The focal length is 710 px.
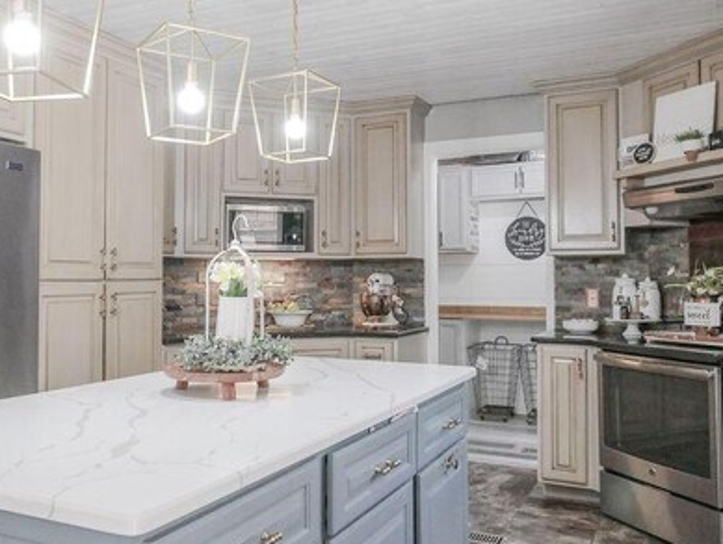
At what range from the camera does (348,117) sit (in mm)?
4924

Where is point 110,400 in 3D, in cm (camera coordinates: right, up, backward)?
(-72, -37, -200)

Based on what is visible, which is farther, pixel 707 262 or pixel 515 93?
pixel 515 93

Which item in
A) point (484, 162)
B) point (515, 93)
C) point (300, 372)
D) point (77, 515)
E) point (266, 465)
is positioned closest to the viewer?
point (77, 515)

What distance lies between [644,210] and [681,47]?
2.79 feet

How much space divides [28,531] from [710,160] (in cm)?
323

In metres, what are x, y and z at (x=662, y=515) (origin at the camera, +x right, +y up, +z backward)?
(1.40, -1.14, -3.43)

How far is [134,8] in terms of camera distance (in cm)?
321

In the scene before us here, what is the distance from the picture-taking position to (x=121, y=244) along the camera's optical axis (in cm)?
354

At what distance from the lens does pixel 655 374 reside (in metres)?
3.42

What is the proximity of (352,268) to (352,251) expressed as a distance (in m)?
0.34

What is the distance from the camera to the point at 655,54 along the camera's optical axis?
3.90 meters

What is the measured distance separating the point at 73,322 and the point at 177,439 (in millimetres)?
1934

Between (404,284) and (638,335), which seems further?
(404,284)

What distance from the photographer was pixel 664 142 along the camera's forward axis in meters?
3.71

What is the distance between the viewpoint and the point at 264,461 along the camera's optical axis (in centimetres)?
135

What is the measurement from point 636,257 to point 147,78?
3080mm

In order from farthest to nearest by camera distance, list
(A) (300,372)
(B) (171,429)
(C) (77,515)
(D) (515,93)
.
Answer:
(D) (515,93) > (A) (300,372) > (B) (171,429) > (C) (77,515)

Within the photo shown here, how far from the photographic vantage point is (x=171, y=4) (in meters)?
3.18

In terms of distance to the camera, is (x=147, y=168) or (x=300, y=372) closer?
(x=300, y=372)

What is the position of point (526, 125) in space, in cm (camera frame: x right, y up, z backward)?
(108, 97, -477)

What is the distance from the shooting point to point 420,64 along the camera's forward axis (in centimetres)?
408

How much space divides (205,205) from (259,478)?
3.32 metres
